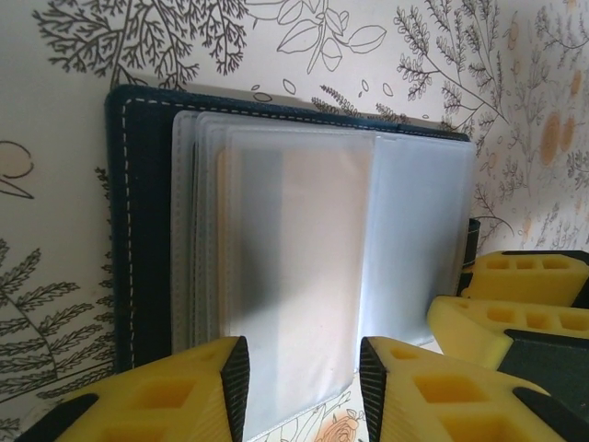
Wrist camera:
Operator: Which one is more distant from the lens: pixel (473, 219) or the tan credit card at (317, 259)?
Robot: pixel (473, 219)
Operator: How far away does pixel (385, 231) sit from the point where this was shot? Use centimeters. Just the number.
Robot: 13.6
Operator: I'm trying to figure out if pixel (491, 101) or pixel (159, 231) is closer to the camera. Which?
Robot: pixel (159, 231)
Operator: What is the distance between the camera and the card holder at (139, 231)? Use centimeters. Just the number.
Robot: 8.7
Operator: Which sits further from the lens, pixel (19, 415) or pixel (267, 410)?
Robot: pixel (267, 410)
